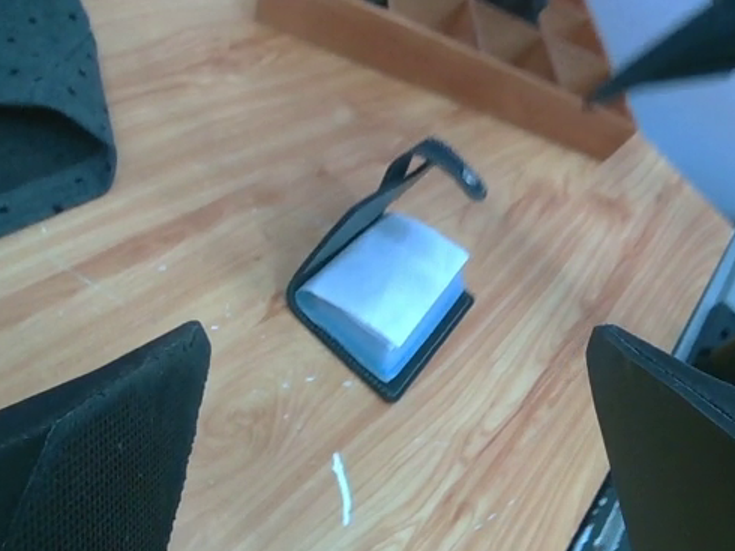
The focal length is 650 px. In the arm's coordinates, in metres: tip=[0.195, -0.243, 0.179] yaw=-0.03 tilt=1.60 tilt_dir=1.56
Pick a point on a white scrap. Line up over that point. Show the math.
White scrap: pixel (336, 466)
Spot straight below the gripper: (206, 545)
Error right in the image ≈ 0.054 m
Error up in the image ≈ 0.047 m
Image right, in the arm's axes = (cos(yaw), sin(yaw)) = (cos(-0.03), sin(-0.03)) = (1.000, -0.030)
Image up, in the arm's axes = (-sin(yaw), cos(yaw)) = (0.030, 1.000)
Move = error right × image right + error up × image up = 0.054 × (1.000, -0.030) + 0.047 × (0.030, 1.000) = (0.055, 0.045) m
Goal = tip + move = (0.195, -0.243) + (0.055, 0.045) = (0.250, -0.198) m
Distance to move = √(0.055² + 0.045²) = 0.071 m
Already lined up (within 0.02 m)? 0.071 ≥ 0.02, so no
